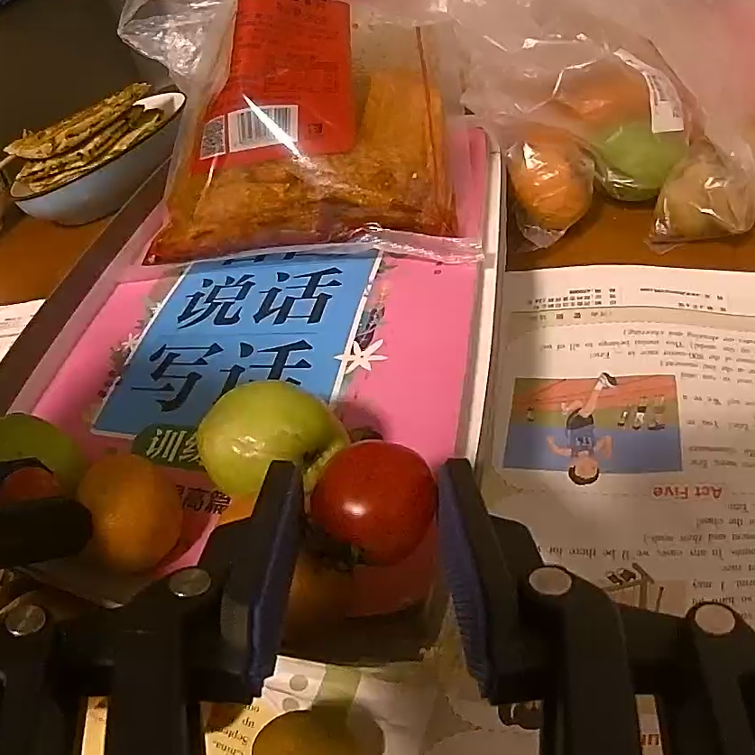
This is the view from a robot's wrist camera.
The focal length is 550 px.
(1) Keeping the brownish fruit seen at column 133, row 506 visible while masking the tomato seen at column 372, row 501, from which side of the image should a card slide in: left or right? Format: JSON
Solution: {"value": "right"}
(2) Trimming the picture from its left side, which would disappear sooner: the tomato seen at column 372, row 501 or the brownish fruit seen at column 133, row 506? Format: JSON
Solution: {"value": "the brownish fruit"}
